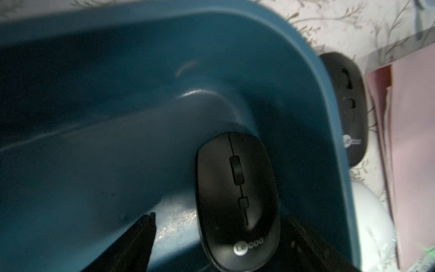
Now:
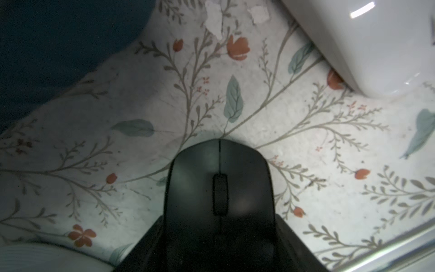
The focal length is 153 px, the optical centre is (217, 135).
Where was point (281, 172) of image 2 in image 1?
out of view
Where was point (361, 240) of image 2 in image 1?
out of view
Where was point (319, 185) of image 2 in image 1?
out of view
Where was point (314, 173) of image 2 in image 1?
out of view
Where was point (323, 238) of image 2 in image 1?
out of view
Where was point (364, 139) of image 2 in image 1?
out of view
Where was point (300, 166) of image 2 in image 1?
out of view
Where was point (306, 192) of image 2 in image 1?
out of view
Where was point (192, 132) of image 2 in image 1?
out of view
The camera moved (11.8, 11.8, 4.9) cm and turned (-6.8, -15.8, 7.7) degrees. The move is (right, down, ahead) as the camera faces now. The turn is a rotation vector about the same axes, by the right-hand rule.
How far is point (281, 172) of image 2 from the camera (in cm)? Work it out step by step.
Match in image 1: out of view, so can't triangulate
Depth: about 9.4 cm
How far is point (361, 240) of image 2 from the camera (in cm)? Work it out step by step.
Match in image 1: out of view, so can't triangulate
Depth: about 10.1 cm
